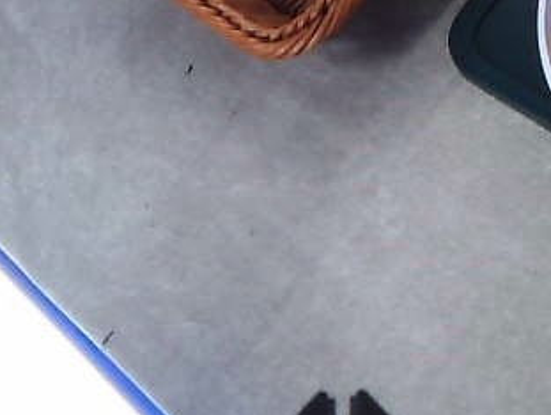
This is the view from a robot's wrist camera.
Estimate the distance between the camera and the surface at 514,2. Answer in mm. It's about 387 mm away.
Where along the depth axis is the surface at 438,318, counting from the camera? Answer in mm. Approximately 364 mm.
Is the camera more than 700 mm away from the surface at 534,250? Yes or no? No.
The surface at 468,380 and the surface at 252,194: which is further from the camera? The surface at 252,194 is the farther one.
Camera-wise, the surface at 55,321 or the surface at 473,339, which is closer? The closer one is the surface at 473,339.
